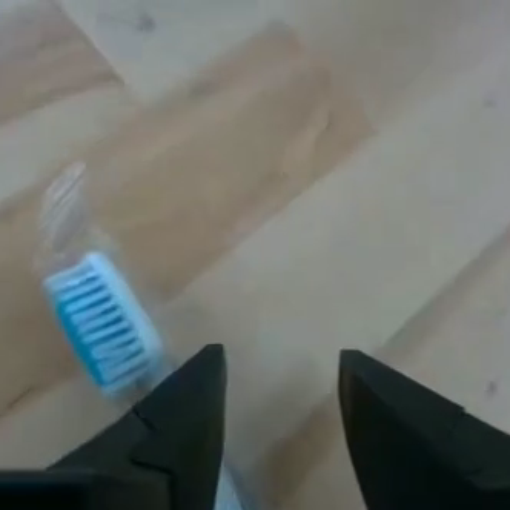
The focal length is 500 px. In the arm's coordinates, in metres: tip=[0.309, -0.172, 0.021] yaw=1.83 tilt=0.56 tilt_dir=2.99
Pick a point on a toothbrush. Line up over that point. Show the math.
Toothbrush: pixel (99, 320)
Going straight down, the gripper lands at: (264, 367)
Gap right in the image ≈ -0.040 m
Gap up in the image ≈ 0.011 m
Image right, in the arm's axes = (cos(yaw), sin(yaw)) = (cos(1.83), sin(1.83)) = (-0.256, 0.967)
Image up, in the arm's axes = (-sin(yaw), cos(yaw)) = (-0.967, -0.256)
Move = gap right * image right + gap up * image up = -0.040 * (-0.256, 0.967) + 0.011 * (-0.967, -0.256) = (0.000, -0.041) m
New position = tip + move = (0.309, -0.172) + (0.000, -0.041) = (0.309, -0.213) m
Distance to move = sqrt(0.000^2 + (-0.041)^2) = 0.041 m
Lined up before the move (within 0.02 m)? 0.041 >= 0.02, so no
